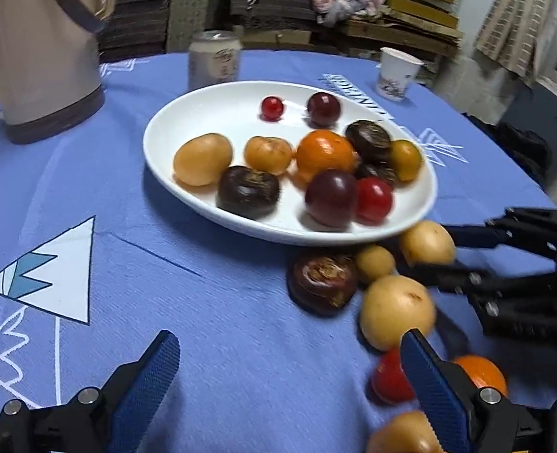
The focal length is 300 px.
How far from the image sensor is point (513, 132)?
86.2 cm

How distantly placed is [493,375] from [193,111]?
32.5 centimetres

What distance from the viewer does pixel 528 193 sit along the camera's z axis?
33.6 centimetres

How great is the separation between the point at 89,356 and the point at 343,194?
0.597ft

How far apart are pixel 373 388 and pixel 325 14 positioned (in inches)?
54.77

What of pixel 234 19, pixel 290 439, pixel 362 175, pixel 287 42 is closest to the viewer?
pixel 290 439

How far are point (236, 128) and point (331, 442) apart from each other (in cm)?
28.4

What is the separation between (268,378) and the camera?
0.470 feet

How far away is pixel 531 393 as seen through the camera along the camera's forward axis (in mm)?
138

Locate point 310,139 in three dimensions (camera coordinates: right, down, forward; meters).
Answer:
(0.024, -0.066, 0.224)

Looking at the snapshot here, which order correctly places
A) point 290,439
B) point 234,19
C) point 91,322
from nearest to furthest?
point 290,439
point 91,322
point 234,19

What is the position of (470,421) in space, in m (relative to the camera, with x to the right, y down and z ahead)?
(0.051, 0.050, 0.055)

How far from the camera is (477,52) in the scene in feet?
3.947

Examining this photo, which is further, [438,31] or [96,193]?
[438,31]

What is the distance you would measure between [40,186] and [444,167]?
446 mm

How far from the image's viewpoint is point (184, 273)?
0.182 meters

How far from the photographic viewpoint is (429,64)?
138.3 centimetres

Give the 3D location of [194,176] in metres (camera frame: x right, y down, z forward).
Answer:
(-0.058, -0.035, 0.204)

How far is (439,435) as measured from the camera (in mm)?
66

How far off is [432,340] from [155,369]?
165 mm

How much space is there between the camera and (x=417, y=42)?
1216mm

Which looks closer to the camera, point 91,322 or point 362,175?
point 91,322

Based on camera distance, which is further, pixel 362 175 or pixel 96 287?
pixel 362 175
